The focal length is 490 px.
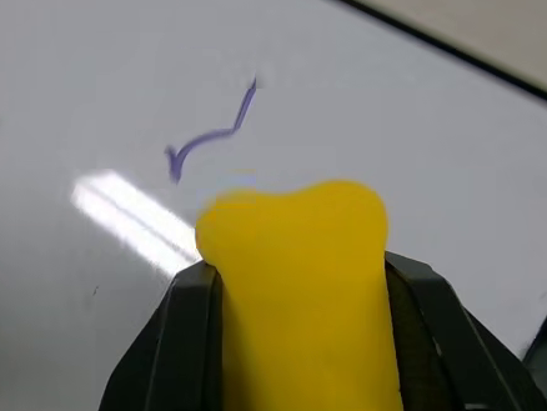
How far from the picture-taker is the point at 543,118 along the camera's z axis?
0.157m

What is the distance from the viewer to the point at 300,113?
16.0cm

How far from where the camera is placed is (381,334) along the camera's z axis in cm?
8.6

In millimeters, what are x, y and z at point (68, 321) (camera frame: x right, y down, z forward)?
(-57, 32, 133)

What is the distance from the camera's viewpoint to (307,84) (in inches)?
6.46

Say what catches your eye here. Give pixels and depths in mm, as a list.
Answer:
- eraser (299, 352): 84 mm

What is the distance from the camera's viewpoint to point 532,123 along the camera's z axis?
156 millimetres

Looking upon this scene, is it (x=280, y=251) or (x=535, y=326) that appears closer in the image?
(x=280, y=251)

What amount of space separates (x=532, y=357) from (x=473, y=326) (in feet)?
0.212

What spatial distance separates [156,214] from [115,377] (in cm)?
8.5

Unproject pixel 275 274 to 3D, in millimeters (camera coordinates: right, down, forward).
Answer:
(0, 13, 91)

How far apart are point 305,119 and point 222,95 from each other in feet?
0.092

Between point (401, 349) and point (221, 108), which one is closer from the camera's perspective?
point (401, 349)

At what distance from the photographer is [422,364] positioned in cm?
7.3

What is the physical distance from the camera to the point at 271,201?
9.7 cm

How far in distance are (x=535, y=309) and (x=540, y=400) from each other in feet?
0.243

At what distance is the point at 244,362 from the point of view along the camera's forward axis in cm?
8.4

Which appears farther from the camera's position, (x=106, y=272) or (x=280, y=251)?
(x=106, y=272)
